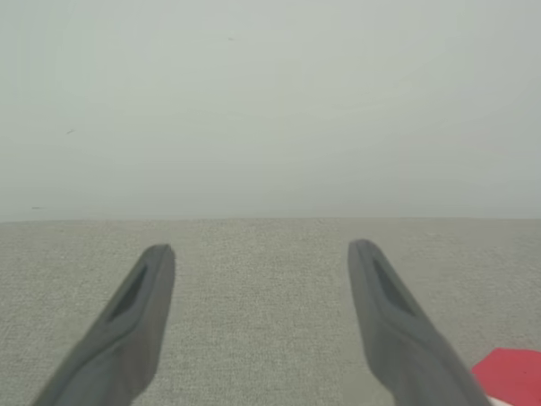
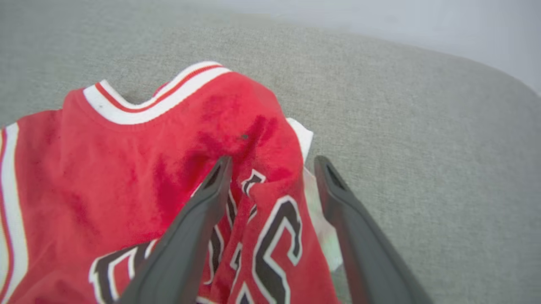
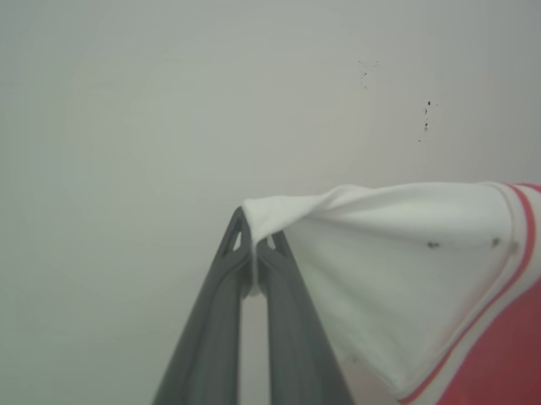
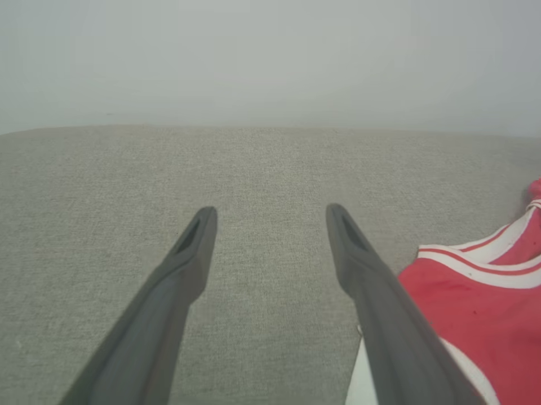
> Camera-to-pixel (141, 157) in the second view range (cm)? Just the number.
11.1
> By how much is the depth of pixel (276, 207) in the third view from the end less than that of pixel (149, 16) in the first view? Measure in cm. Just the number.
43.3
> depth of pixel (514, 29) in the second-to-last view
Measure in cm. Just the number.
42.2
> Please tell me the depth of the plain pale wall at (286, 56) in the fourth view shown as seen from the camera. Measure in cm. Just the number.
44.8
